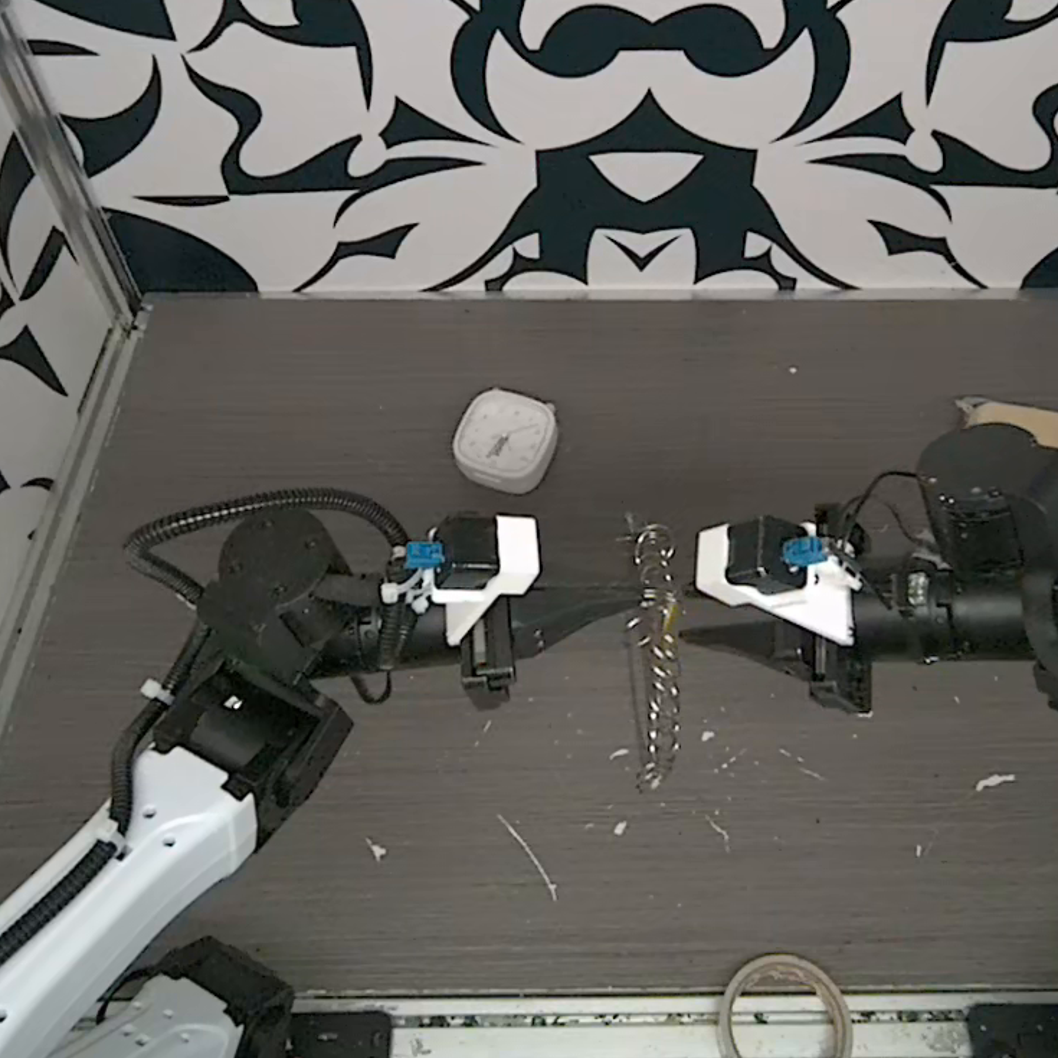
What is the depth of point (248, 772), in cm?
54.5
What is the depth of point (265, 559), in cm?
54.2
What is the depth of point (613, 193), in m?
1.164
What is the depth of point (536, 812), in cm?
87.6
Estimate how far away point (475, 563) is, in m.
0.522
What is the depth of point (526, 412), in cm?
107.3
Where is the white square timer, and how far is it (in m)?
(504, 439), 1.064 m
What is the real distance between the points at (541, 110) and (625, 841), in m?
0.684
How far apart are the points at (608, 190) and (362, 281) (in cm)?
31.2
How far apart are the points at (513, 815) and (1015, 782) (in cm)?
40.9
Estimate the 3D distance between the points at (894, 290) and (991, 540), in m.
0.814
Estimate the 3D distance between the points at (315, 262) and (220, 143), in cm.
17.8
